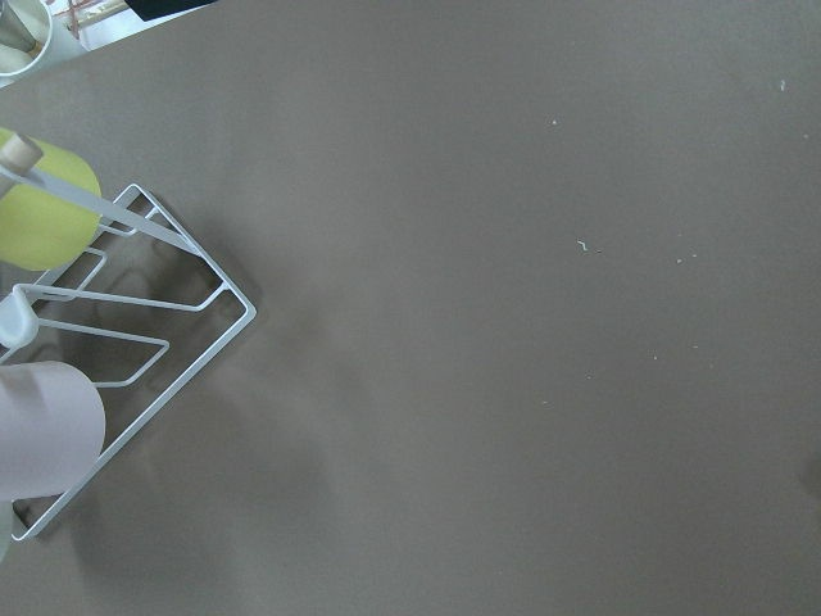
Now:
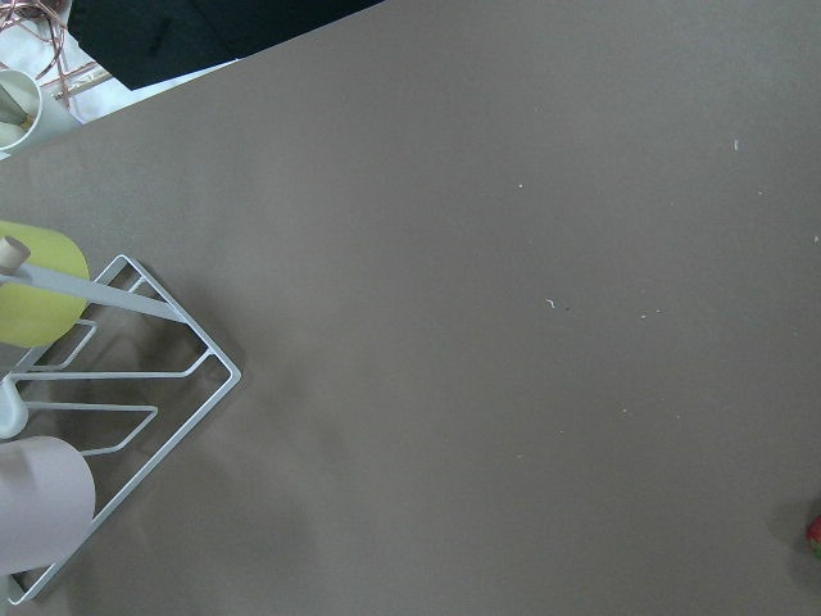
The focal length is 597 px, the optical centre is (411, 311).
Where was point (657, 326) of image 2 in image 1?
[692, 271]
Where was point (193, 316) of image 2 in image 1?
[207, 250]
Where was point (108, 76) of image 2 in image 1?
[120, 8]
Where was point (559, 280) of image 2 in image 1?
[592, 221]
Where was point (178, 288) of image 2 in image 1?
[193, 221]
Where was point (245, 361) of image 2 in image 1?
[261, 297]
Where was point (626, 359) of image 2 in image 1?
[659, 305]
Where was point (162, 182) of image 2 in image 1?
[177, 111]
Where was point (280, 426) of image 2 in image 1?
[295, 365]
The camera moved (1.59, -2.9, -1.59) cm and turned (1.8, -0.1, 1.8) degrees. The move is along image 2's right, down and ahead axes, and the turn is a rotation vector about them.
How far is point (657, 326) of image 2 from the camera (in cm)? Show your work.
In image 1: (692, 271)
Lens distortion: small
Corrected for the turn = (692, 271) rotated by (-1.8, 0.1, -1.8) degrees = (692, 281)
Parallax in y = 281 − 326 = -45 px
Pixels from centre = 281 − 311 = -30 px
Depth = (focal length × move down − pixels from centre × move ahead) / parallax = (597 × (-2.9) − (-30) × (-1.59)) / (-45) = (-1731.3 − 47.7) / (-45) = -1779 / (-45) = 39.5 cm
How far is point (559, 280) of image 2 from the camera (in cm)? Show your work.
In image 1: (592, 221)
Lens distortion: small
Corrected for the turn = (592, 221) rotated by (-1.8, 0.1, -1.8) degrees = (590, 234)
Parallax in y = 234 − 280 = -46 px
Pixels from centre = 234 − 311 = -77 px
Depth = (focal length × move down − pixels from centre × move ahead) / parallax = (597 × (-2.9) − (-77) × (-1.59)) / (-46) = (-1731.3 − 122.43) / (-46) = -1853.73 / (-46) = 40.3 cm
